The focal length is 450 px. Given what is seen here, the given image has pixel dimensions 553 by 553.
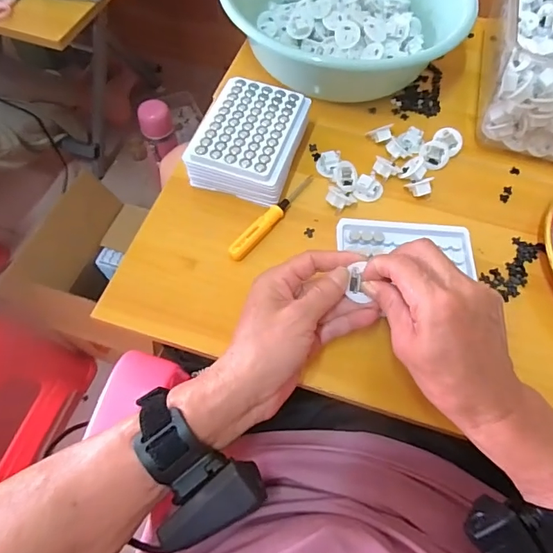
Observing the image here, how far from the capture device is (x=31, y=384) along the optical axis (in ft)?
2.342

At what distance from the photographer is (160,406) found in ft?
1.031

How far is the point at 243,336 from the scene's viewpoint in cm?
32.8

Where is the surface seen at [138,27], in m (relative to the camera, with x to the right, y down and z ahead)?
(-0.330, -0.596, 1.022)

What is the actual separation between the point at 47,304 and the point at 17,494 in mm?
443

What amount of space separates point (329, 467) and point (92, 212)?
0.614m

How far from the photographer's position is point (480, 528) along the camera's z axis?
29.9 cm

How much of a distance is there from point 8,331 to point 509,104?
71.2 centimetres

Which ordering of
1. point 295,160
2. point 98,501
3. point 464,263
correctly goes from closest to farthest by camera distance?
1. point 98,501
2. point 464,263
3. point 295,160

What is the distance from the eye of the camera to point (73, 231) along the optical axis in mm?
768

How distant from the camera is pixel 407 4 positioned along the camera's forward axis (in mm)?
538

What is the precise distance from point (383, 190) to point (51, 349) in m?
0.583

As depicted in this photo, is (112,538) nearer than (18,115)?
Yes

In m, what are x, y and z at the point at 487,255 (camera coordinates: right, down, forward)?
(0.215, -0.022, 0.443)

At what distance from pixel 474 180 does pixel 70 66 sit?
3.093 feet

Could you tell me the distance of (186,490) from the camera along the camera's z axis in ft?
1.032

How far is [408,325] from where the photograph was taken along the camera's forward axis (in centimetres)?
31.8

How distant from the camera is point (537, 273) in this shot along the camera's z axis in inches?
17.11

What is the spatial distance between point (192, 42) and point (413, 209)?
0.905m

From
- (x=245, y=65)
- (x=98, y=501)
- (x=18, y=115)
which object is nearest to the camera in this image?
(x=98, y=501)

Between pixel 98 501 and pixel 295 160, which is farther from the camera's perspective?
pixel 295 160

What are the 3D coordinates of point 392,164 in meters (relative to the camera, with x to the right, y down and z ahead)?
(0.127, -0.123, 0.471)

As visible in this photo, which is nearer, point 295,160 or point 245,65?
point 295,160
